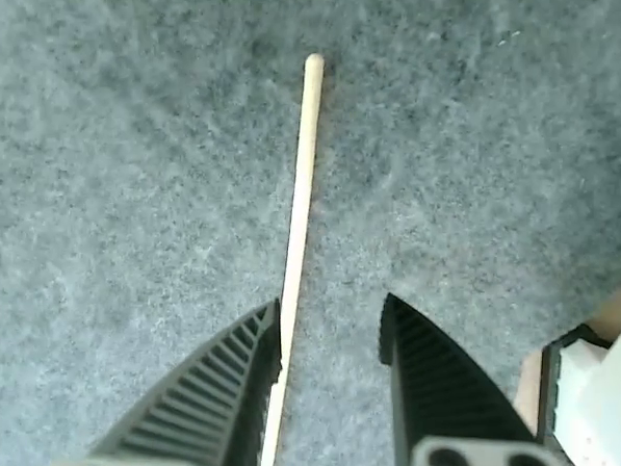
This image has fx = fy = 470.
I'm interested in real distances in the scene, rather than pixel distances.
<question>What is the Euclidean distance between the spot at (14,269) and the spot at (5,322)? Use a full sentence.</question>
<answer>Measured point to point, the spot at (14,269) and the spot at (5,322) are 2.6 centimetres apart.</answer>
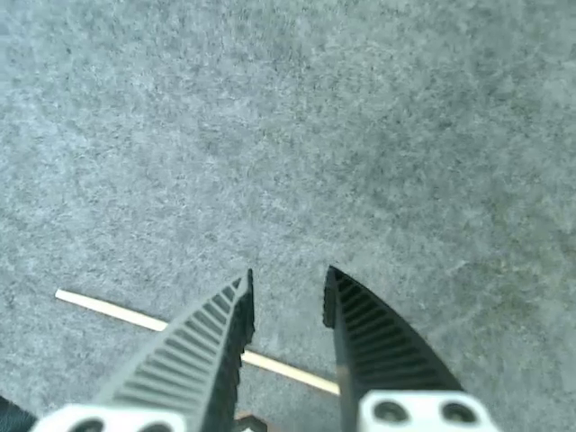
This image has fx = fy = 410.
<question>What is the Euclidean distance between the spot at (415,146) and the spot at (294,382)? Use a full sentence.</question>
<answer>Measured point to point, the spot at (415,146) and the spot at (294,382) are 15.5 centimetres apart.</answer>
